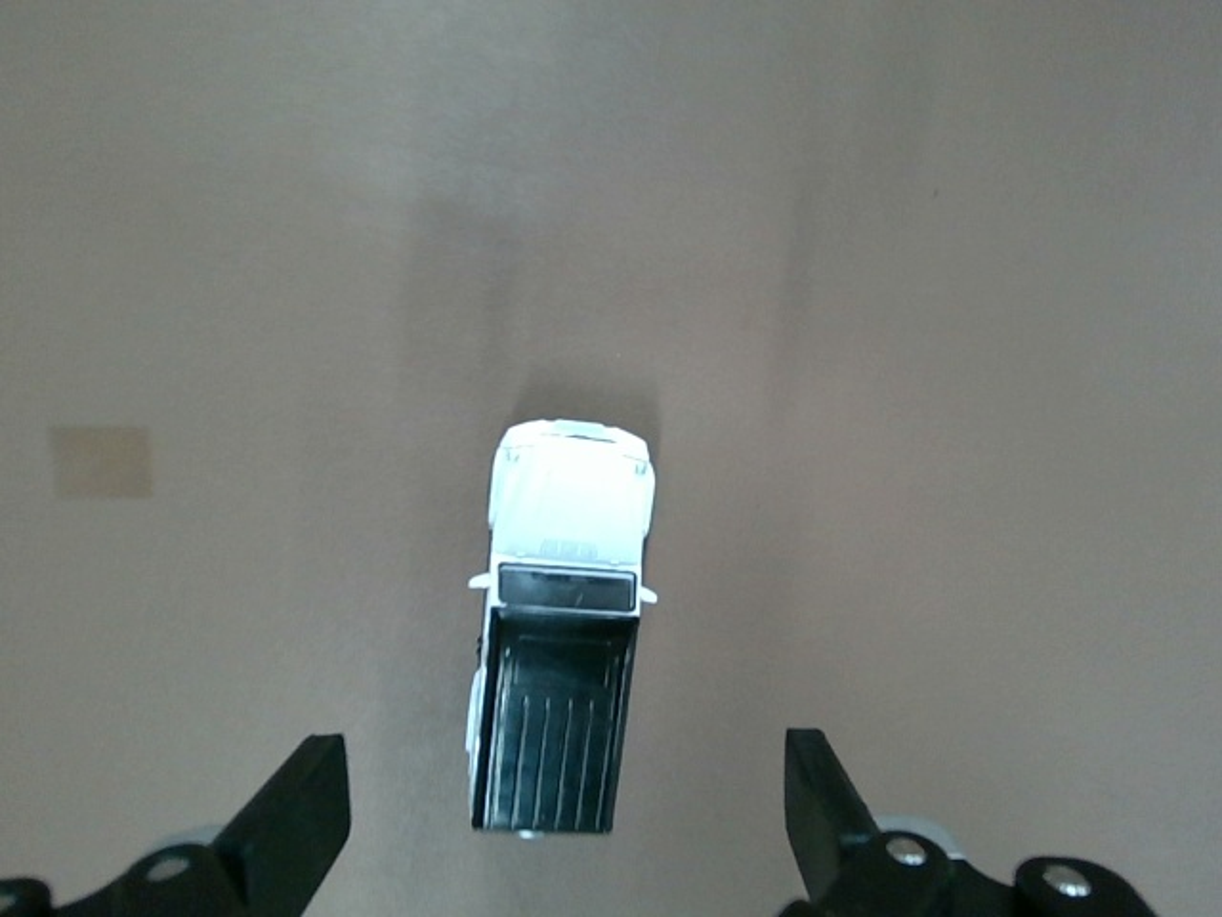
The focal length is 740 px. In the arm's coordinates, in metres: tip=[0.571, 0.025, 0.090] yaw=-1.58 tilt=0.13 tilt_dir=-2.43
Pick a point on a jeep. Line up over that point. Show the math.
Jeep: pixel (558, 633)
Where the gripper would land: (565, 645)
Gap right in the image ≈ -0.002 m
Gap up in the image ≈ 0.004 m
Image right, in the arm's axes = (cos(yaw), sin(yaw)) = (cos(-1.58), sin(-1.58)) = (-0.009, -1.000)
Image up, in the arm's axes = (-sin(yaw), cos(yaw)) = (1.000, -0.009)
Move = gap right × image right + gap up × image up = -0.002 × (-0.009, -1.000) + 0.004 × (1.000, -0.009) = (0.004, 0.002) m
New position = tip + move = (0.571, 0.025) + (0.004, 0.002) = (0.575, 0.027) m
Distance to move = √(0.004² + 0.002²) = 0.004 m
Lined up already (within 0.02 m)? 0.004 < 0.02, so yes
